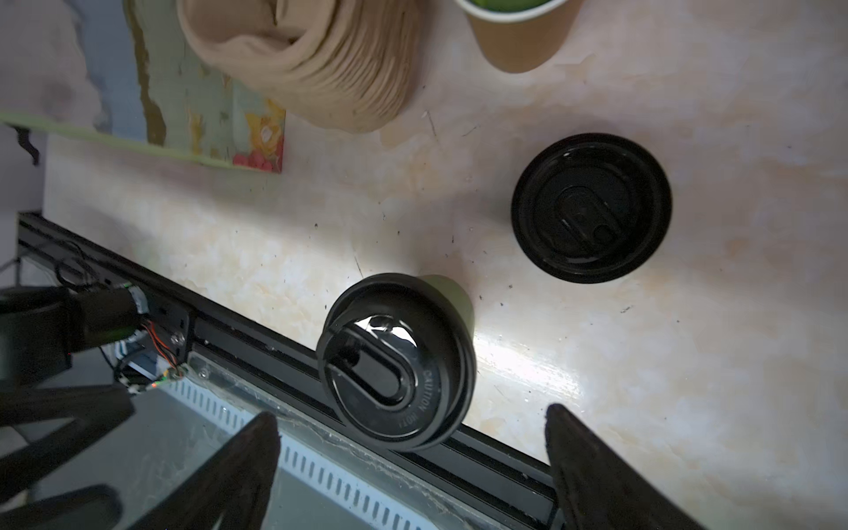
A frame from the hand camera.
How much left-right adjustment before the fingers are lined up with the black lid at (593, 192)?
12.4 cm right, roughly.
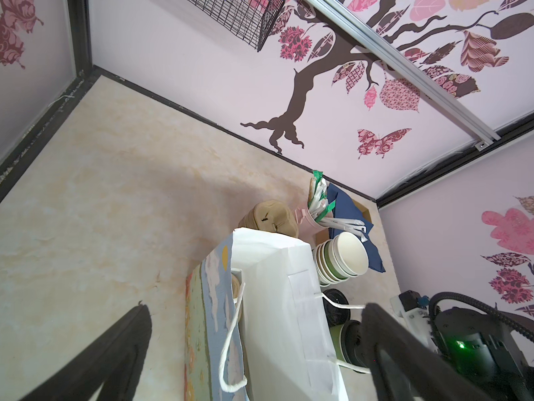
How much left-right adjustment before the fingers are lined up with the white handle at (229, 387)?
2.2 cm left, roughly.
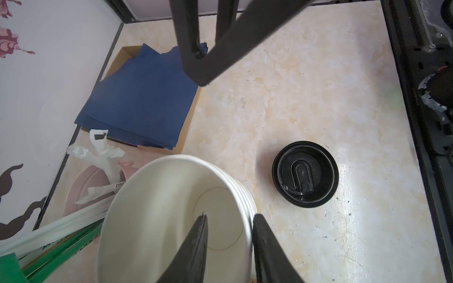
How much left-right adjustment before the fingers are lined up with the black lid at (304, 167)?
12.2 cm right, roughly.
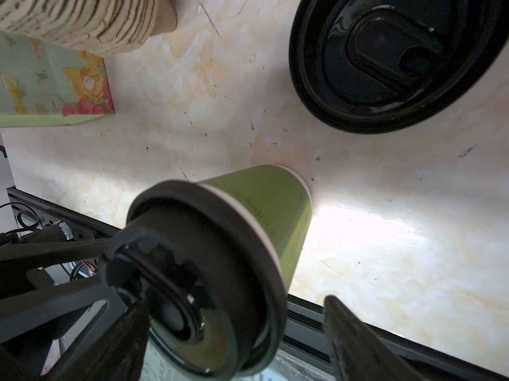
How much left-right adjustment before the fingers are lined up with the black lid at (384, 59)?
8.0 cm right, roughly.
